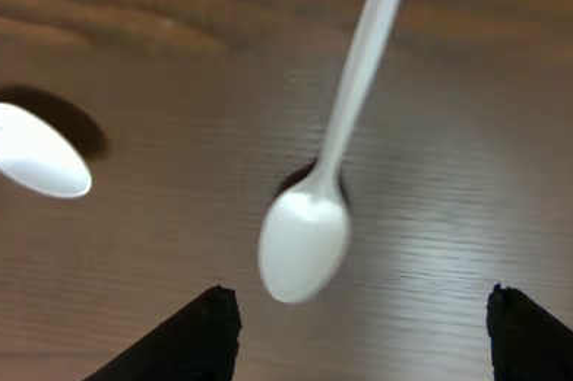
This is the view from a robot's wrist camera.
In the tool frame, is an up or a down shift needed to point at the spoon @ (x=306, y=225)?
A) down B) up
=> A) down
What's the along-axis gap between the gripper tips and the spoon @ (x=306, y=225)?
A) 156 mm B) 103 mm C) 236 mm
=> B) 103 mm
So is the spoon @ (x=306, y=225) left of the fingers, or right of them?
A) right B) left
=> B) left
